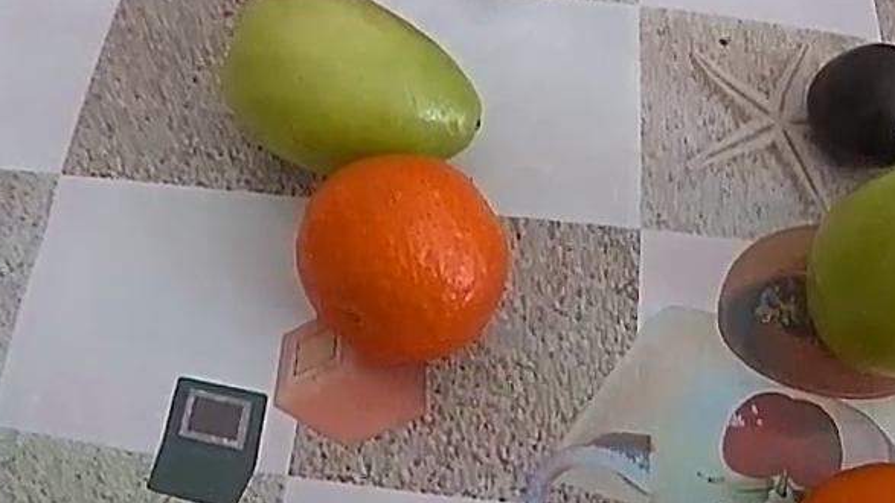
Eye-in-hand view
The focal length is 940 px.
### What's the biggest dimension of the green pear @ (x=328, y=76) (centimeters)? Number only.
5.1

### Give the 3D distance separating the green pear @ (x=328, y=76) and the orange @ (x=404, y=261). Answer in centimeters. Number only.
4.1

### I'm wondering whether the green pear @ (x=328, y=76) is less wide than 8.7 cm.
Yes.

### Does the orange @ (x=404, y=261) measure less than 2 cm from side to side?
No.

